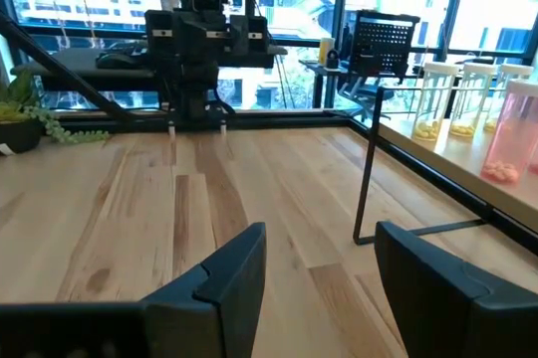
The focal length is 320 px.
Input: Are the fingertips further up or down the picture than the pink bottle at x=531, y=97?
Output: down
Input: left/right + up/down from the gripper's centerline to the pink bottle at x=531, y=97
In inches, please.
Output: 5.0 in right and 1.4 in up
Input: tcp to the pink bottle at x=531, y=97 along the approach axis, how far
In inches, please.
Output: ~3.8 in
